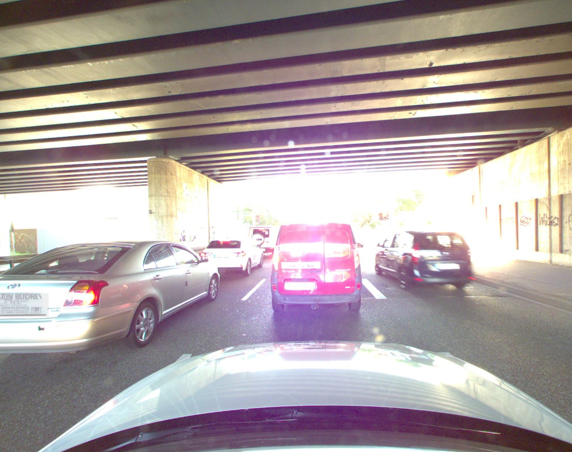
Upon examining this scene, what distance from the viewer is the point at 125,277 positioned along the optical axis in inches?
148

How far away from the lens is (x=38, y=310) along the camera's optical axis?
10.8ft

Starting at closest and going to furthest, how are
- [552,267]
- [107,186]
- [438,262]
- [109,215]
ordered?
1. [438,262]
2. [552,267]
3. [107,186]
4. [109,215]

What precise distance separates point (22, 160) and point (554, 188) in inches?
944

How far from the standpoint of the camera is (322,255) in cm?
513

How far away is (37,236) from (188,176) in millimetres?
24002

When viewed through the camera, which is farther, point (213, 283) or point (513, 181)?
point (513, 181)

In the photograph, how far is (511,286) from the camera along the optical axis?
6.49m

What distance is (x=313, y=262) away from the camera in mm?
5126

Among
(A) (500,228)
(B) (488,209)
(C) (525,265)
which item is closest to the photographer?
(C) (525,265)

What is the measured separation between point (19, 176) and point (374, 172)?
70.8 feet

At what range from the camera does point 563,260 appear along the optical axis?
877cm

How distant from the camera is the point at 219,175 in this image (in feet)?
61.1

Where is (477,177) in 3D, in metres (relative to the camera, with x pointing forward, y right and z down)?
(13.93, 10.04, -2.51)

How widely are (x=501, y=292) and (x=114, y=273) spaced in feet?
26.3

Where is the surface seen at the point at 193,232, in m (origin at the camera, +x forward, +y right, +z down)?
(15.18, -4.70, 0.37)

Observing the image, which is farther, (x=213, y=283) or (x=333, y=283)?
(x=213, y=283)

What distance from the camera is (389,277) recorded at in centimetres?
918

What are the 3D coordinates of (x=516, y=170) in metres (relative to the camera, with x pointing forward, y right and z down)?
(11.07, 9.72, -2.33)

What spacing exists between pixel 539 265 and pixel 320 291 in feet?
30.1

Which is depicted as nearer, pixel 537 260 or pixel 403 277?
pixel 403 277

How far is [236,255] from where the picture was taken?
10.1 metres

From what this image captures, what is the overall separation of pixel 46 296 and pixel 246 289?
4984mm
